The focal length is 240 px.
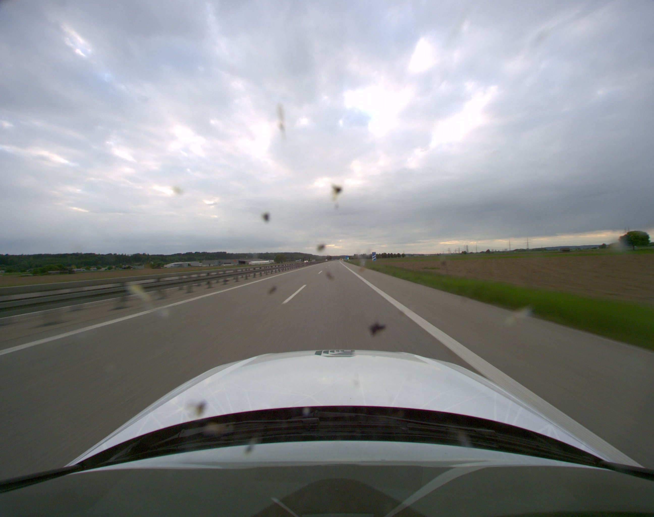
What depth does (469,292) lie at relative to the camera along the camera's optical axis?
942 centimetres

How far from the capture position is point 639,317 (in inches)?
172

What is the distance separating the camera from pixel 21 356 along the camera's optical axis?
13.4 ft

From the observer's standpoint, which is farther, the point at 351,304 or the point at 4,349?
the point at 351,304

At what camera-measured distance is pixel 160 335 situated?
508 centimetres

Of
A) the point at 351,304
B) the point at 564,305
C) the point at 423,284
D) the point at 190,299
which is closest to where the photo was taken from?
the point at 564,305

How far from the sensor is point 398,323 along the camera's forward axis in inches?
228

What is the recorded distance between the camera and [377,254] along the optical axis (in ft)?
143

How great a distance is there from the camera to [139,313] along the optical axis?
7.35 meters

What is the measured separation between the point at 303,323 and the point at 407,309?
3.23 meters

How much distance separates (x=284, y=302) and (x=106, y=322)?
488 cm

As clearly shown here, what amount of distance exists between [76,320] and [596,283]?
31458 mm

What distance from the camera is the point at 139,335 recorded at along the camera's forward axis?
5176 millimetres

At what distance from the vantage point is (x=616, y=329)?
15.1ft

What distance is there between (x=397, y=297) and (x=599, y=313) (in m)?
5.38

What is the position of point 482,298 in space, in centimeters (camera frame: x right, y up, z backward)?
(531, -145, -862)

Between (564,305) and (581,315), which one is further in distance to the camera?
(564,305)

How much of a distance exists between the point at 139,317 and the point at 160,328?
1.73 m

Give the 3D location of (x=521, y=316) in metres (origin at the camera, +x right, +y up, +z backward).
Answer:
(4.82, -1.50, -6.22)

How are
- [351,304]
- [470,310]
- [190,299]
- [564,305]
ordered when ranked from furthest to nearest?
[190,299] > [351,304] > [470,310] > [564,305]

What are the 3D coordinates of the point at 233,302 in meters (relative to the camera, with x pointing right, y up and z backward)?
(-3.64, -1.65, -9.09)

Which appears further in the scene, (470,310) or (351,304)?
(351,304)

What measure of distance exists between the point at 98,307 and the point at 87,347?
7287 mm
